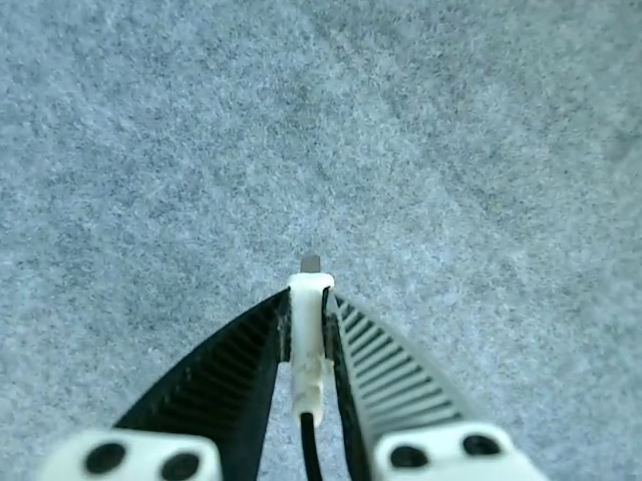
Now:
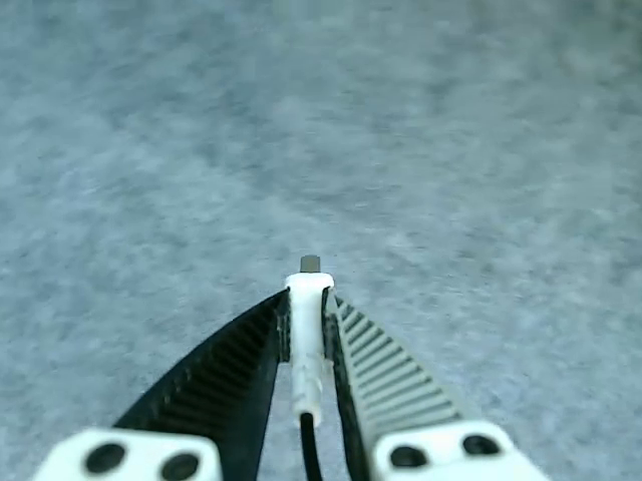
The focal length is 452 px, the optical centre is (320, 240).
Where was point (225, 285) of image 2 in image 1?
[343, 231]
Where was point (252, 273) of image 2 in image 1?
[374, 231]
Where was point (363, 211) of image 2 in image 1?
[505, 218]
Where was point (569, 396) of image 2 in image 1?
[573, 437]
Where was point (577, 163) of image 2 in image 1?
out of view
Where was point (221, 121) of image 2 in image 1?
[428, 76]
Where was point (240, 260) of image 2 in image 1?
[370, 214]
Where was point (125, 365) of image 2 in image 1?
[204, 267]
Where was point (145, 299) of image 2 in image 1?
[259, 213]
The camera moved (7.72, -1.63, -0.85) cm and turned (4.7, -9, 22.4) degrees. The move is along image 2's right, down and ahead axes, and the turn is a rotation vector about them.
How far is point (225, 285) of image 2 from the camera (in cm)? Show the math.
Match in image 1: (343, 231)
Lens distortion: small
With the camera's turn undone = (343, 231) rotated by (-4.7, 9, -22.4) degrees = (416, 245)
Parallax in x = 416 - 225 = 191 px
Pixels from centre = 416 - 320 = 96 px
Depth = (focal length * move right - pixels from centre * move ahead) / parallax = (452 * 7.72 - 96 * (-0.85)) / 191 = (3489.44 - (-81.6)) / 191 = 3571.04 / 191 = 18.7 cm
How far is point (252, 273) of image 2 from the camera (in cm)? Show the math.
Match in image 1: (374, 231)
Lens distortion: small
With the camera's turn undone = (374, 231) rotated by (-4.7, 9, -22.4) degrees = (446, 233)
Parallax in x = 446 - 252 = 194 px
Pixels from centre = 446 - 320 = 126 px
Depth = (focal length * move right - pixels from centre * move ahead) / parallax = (452 * 7.72 - 126 * (-0.85)) / 194 = (3489.44 - (-107.1)) / 194 = 3596.54 / 194 = 18.5 cm
